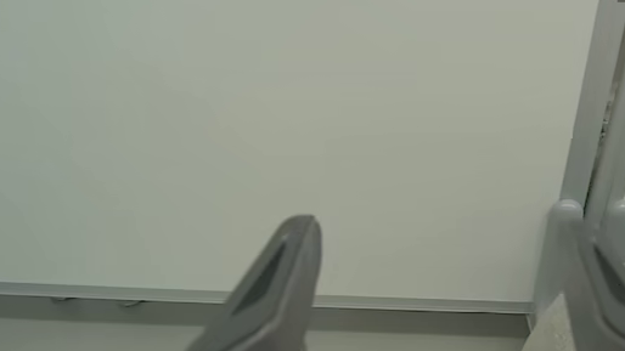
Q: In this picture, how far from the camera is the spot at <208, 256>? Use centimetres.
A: Estimated at 76.5 cm.
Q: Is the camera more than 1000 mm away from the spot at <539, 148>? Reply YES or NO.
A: NO
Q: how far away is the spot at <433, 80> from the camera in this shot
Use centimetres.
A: Roughly 61.6 cm from the viewpoint.
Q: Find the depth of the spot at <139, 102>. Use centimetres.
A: 67.6 cm, roughly.
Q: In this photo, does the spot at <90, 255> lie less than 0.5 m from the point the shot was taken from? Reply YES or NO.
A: NO
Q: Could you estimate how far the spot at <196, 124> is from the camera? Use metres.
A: 0.679 m or so.
